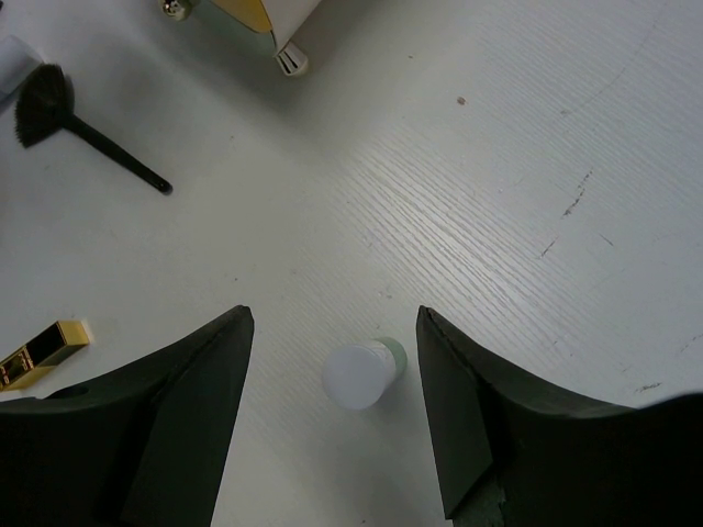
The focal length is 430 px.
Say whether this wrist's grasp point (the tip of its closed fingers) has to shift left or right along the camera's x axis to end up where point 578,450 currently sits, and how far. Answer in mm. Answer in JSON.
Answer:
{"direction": "right", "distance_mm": 32}

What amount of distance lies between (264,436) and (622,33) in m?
0.392

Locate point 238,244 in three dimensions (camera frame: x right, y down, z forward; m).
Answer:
(-0.090, -0.021, 0.344)

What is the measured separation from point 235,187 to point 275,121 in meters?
0.063

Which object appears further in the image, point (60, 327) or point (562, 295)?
point (60, 327)

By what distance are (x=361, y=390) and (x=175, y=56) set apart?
13.79 inches

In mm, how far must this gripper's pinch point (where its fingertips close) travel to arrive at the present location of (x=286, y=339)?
185

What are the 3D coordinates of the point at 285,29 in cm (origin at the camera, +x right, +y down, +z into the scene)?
(-4.5, -16.4, 29.0)

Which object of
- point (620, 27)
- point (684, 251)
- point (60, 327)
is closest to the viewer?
point (684, 251)

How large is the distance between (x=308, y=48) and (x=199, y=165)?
13.3 cm

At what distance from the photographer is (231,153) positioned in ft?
1.173

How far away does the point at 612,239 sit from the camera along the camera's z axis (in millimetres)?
288

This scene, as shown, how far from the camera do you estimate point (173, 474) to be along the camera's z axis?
0.281 ft

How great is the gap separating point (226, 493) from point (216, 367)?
257mm

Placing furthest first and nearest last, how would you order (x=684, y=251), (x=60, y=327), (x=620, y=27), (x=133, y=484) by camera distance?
(x=60, y=327) > (x=620, y=27) > (x=684, y=251) > (x=133, y=484)

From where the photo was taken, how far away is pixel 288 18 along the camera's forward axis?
286 millimetres

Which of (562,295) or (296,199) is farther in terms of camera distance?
(296,199)

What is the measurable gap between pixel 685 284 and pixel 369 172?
0.226 metres

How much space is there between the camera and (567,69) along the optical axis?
1.015 ft

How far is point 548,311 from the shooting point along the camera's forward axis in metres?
0.291

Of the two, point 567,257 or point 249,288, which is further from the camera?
point 249,288

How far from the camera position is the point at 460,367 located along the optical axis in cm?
9.5

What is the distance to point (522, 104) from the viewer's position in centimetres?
31.3

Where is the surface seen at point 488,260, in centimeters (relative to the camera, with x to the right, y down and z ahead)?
(9.6, -0.7, 30.3)

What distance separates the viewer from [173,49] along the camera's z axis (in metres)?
0.384

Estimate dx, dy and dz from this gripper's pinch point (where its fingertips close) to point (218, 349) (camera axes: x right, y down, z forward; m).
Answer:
(-0.029, 0.004, -0.036)

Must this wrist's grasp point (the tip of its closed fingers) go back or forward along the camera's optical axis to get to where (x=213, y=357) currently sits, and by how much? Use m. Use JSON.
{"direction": "back", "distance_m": 0.040}
